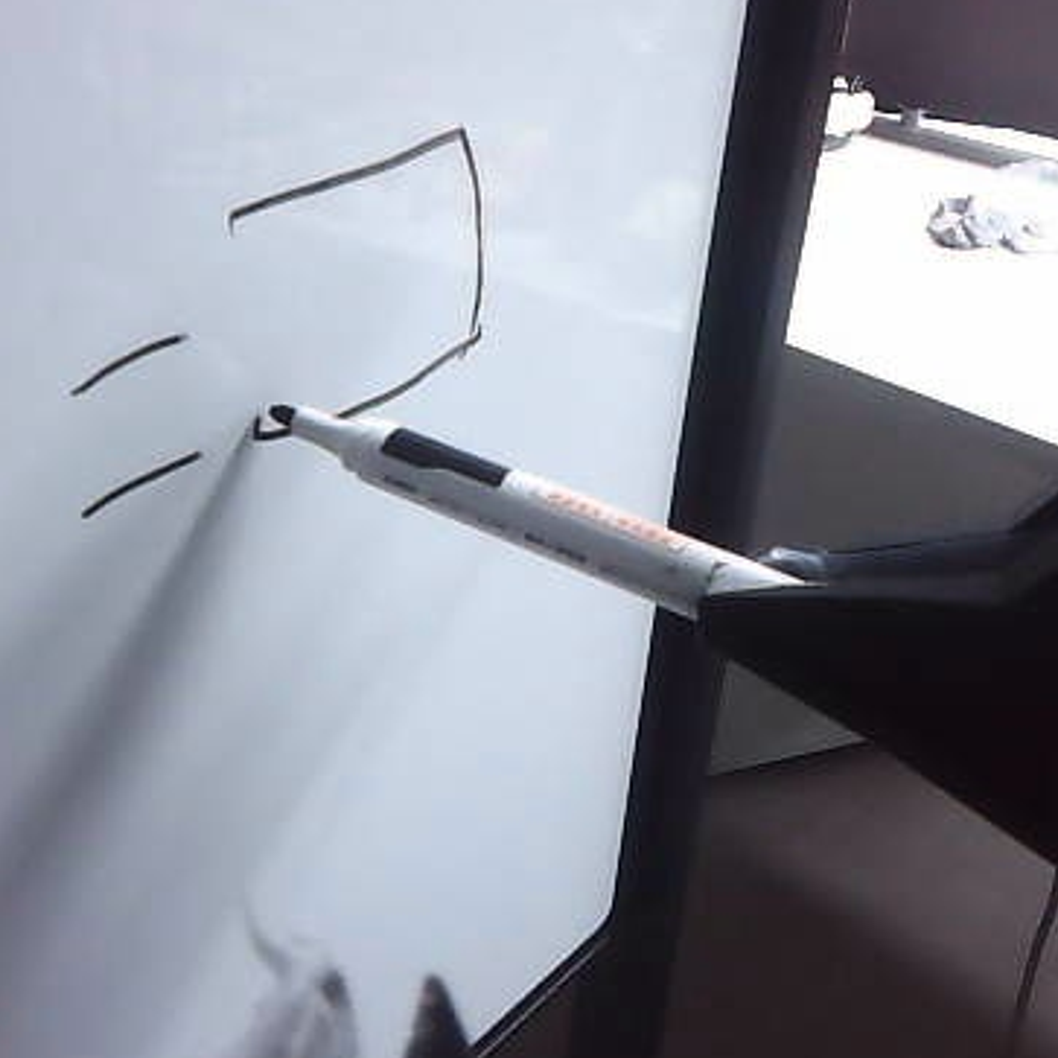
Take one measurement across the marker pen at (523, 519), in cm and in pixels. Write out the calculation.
Physical size ≈ 1.5 cm
Edges: (513, 547), (539, 479)
Size in pixels = √((539 - 513)² + (547 - 479)²) = 73 px
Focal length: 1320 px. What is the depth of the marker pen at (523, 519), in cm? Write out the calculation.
Distance from the camera = focal length · physical size / size in pixels = 1320 · 1.5 / 73 = 27.1 cm
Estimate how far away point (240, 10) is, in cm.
26.0
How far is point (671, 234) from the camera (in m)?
0.415
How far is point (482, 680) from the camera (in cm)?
42.0
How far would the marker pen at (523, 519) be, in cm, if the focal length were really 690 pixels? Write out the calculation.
Distance from the camera = focal length · physical size / size in pixels = 690 · 1.5 / 73 = 14.2 cm
